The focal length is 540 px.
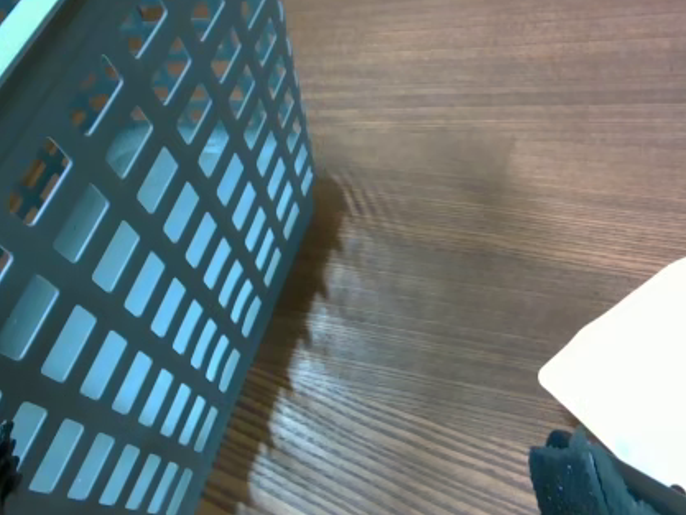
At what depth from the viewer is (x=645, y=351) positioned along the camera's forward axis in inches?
11.58

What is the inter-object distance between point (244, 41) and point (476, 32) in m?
0.302

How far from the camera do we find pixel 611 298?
34.2 cm

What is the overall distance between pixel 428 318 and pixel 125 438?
0.209 meters

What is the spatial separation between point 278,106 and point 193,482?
223 millimetres

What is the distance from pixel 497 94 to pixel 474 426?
0.265 meters

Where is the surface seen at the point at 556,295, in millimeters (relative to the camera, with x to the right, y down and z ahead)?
(131, 24, 349)

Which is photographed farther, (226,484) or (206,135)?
(226,484)

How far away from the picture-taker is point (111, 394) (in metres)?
0.201

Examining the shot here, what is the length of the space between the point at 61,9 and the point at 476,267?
297mm

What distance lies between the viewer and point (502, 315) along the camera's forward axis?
35.1cm

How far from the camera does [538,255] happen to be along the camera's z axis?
0.366 meters

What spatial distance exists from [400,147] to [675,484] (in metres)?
0.284

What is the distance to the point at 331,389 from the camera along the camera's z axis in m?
0.349

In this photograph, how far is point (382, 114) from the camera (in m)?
0.465

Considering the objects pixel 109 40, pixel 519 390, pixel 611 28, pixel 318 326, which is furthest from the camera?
pixel 611 28

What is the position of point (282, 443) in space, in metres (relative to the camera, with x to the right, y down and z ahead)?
(-0.039, 0.119, 0.336)

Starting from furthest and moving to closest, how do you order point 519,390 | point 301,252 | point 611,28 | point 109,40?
1. point 611,28
2. point 301,252
3. point 519,390
4. point 109,40

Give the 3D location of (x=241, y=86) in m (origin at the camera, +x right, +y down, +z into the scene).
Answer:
(-0.051, -0.085, 0.264)

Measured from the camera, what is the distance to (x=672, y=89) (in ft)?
1.346

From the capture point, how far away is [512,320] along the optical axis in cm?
34.7

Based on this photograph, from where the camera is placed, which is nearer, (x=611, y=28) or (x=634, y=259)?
(x=634, y=259)

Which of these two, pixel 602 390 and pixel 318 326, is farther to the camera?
pixel 318 326
